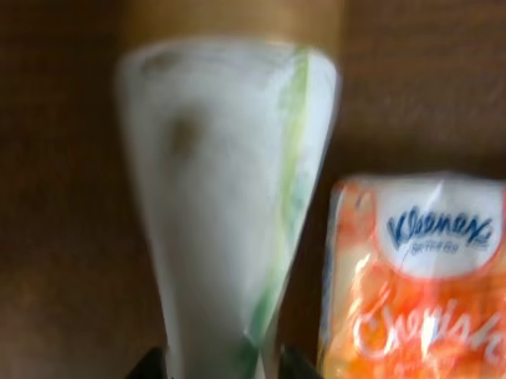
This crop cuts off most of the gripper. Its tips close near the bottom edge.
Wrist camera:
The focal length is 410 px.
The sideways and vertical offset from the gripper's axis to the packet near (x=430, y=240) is 5.6 cm right and 2.1 cm up.
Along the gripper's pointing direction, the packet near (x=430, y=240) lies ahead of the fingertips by 2.4 cm.
